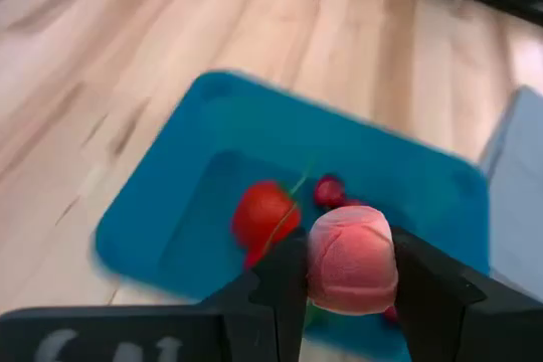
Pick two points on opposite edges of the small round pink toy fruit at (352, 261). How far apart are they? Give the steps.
Physical span ≈ 3.1 cm
Edges: (352, 206), (352, 314)
Apparent span = 314 - 206 = 108 px
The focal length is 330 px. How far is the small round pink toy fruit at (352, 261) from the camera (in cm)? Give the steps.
Distance = focal length * physical span / apparent span = 330 * 3.1 / 108 = 9.5 cm
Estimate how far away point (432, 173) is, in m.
0.215
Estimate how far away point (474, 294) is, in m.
0.062
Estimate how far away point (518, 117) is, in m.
0.341
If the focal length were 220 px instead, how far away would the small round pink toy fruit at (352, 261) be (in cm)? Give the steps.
Distance = focal length * physical span / apparent span = 220 * 3.1 / 108 = 6.3 cm
